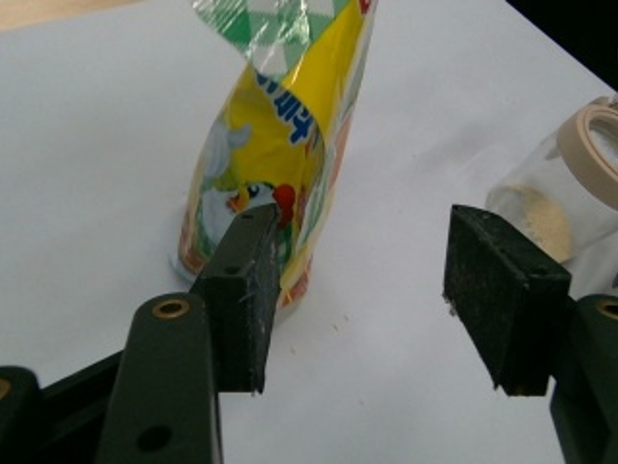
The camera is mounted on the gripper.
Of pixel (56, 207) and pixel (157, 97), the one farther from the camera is pixel (157, 97).
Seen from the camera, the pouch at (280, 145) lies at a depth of 13.9 cm.
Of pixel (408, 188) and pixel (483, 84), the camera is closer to pixel (408, 188).
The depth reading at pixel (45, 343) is 19.4 cm.
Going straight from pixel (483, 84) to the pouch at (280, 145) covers 35.8 cm.
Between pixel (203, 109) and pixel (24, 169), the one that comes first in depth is pixel (24, 169).
